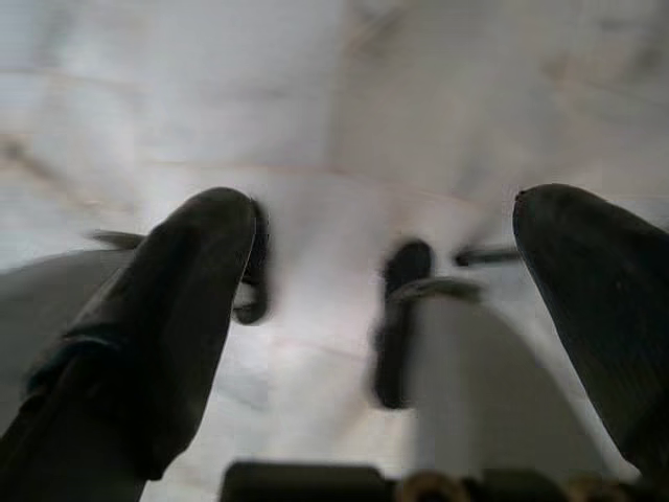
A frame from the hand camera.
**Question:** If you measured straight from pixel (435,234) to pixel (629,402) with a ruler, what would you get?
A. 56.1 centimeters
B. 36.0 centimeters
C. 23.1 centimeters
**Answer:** A.

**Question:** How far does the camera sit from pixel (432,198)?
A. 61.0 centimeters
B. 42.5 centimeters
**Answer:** A.

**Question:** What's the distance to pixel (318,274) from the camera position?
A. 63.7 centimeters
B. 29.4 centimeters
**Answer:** A.

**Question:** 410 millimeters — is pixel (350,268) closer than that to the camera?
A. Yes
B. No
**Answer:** B.

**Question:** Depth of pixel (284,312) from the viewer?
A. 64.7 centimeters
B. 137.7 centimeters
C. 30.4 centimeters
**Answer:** A.

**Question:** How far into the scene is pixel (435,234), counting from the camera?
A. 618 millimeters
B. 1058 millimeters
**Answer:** A.

